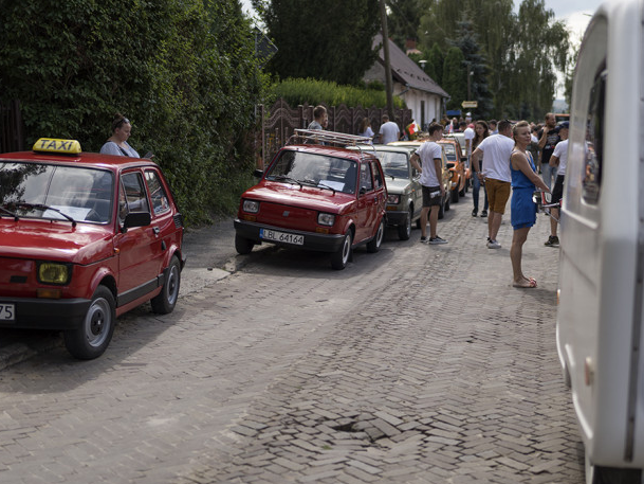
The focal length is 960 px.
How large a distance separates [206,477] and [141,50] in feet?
34.8

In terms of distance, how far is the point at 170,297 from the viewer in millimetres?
10364

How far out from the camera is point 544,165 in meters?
21.6

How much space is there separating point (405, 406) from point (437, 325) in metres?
3.02

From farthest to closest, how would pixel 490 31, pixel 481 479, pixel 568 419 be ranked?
pixel 490 31, pixel 568 419, pixel 481 479

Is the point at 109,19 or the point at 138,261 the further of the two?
the point at 109,19

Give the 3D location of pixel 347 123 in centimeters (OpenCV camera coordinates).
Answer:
(96, -447, 3610)

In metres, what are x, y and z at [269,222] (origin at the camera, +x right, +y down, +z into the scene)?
(-0.75, -0.27, 13.81)

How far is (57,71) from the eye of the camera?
13806 millimetres

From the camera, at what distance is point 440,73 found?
7723 centimetres

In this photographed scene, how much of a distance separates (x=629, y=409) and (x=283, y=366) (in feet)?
15.1

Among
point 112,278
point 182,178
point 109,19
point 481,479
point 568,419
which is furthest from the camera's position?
point 182,178

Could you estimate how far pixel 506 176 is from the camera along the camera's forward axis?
14073 millimetres

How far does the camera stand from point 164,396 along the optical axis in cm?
704

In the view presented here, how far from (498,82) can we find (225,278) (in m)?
62.6

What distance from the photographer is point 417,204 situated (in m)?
19.5

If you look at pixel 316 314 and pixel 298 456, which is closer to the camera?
pixel 298 456

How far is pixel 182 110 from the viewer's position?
55.1 ft

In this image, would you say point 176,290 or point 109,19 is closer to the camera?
point 176,290

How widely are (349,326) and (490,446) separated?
385 cm

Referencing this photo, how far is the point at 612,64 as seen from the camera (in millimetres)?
3784

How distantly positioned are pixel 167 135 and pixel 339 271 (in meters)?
4.24

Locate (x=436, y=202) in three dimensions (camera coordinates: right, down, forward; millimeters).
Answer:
(2001, -685, 16682)
